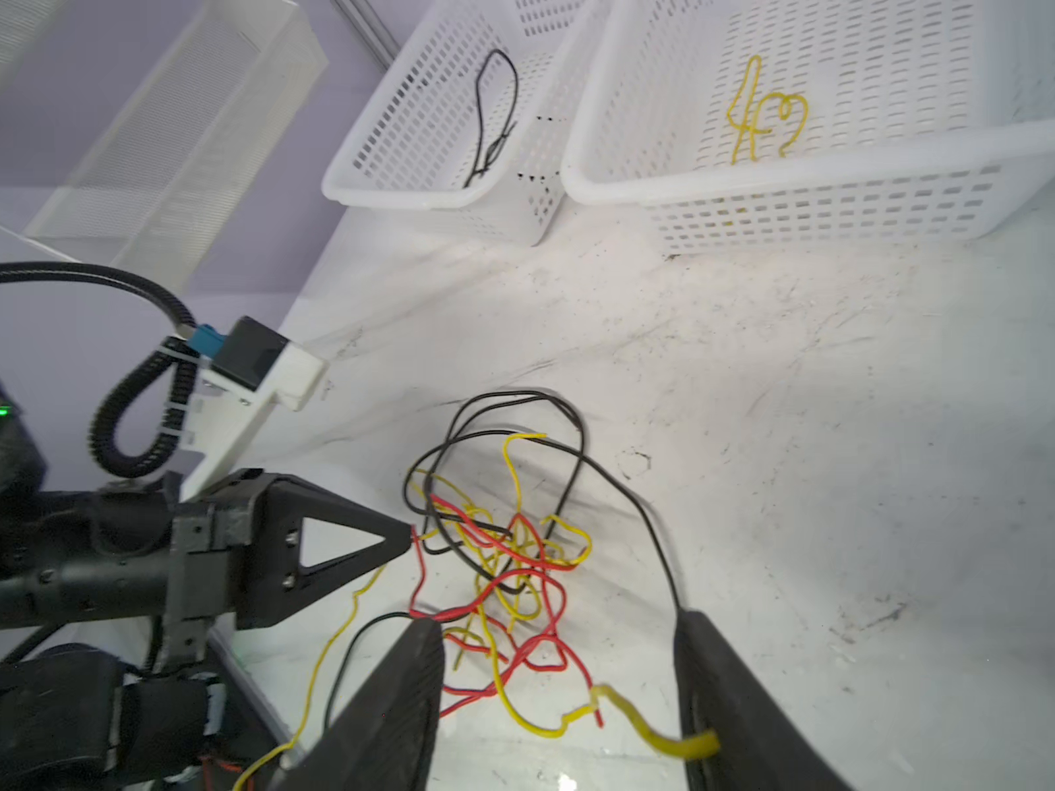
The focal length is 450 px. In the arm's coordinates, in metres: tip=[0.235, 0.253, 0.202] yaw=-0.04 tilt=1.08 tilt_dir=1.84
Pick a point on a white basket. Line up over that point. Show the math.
White basket: at (959, 94)
Spot straight below the gripper: (723, 650)
Gap right in the image ≈ 0.204 m
Gap up in the image ≈ 0.285 m
Image right, in the arm's axes = (cos(yaw), sin(yaw)) = (cos(-0.04), sin(-0.04)) = (0.999, -0.040)
Image up, in the arm's axes = (-sin(yaw), cos(yaw)) = (0.040, 0.999)
Move = gap right × image right + gap up × image up = 0.204 × (0.999, -0.040) + 0.285 × (0.040, 0.999) = (0.215, 0.277) m
Goal = tip + move = (0.235, 0.253) + (0.215, 0.277) = (0.450, 0.530) m
Distance to move = √(0.215² + 0.277²) = 0.351 m
Lined up to begin with (within 0.02 m)? 0.351 ≥ 0.02, so no
